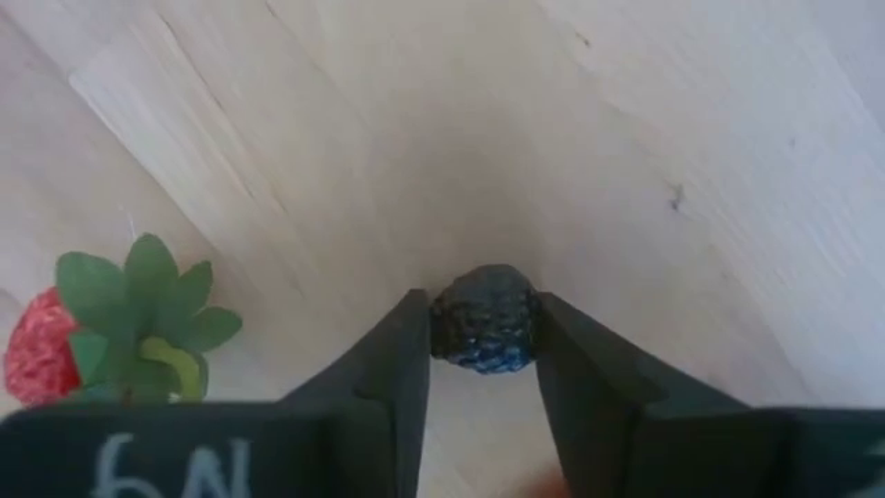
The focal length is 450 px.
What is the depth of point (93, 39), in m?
0.094
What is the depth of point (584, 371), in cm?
7.6
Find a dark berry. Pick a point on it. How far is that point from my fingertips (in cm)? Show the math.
Where the fingertips would meet: pixel (484, 323), depth ≈ 10.9 cm
Dark berry: pixel (481, 318), depth ≈ 9.3 cm
Ahead = object depth - fingertip depth = 9.3 - 10.9 = -1.6 cm
Right of the fingertips ≈ -0.2 cm
Down from the fingertips ≈ -0.4 cm
Straight-line distance = √(ahead² + right² + down²) = √((-1.6)² + (-0.2)² + (-0.4)²) = 1.7 cm
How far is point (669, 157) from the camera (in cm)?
9.7
